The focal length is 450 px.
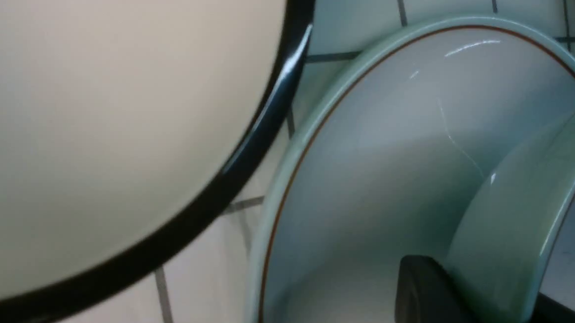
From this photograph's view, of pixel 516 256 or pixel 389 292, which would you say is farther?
pixel 389 292

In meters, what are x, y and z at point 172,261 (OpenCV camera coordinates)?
(-0.029, 0.025, 0.110)

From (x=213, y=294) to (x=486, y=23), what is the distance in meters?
0.116

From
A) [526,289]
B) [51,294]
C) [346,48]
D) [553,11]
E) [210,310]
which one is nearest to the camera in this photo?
[51,294]

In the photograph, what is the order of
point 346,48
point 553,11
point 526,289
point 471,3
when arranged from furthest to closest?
point 553,11 > point 471,3 > point 346,48 > point 526,289

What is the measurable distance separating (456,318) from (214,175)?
57 millimetres

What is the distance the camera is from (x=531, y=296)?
3.27 inches

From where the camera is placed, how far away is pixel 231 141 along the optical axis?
0.216 ft

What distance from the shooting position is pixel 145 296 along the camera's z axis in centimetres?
10.7

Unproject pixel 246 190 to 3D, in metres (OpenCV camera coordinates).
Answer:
(-0.011, 0.008, 0.118)

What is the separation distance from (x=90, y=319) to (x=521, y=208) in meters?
0.096

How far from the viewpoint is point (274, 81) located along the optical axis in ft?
0.218

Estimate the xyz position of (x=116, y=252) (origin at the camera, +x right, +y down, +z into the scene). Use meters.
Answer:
(-0.022, 0.011, 0.056)

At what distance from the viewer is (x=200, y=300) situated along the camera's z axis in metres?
0.114

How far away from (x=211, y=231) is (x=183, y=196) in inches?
2.14

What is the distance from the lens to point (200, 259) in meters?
0.114

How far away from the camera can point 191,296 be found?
4.44 inches

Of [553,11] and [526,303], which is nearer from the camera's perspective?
[526,303]

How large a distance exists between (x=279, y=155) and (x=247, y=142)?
57 millimetres

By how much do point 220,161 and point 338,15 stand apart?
86mm

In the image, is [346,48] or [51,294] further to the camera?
[346,48]

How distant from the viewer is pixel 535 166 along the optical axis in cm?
9.3

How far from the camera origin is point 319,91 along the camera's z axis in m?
0.128
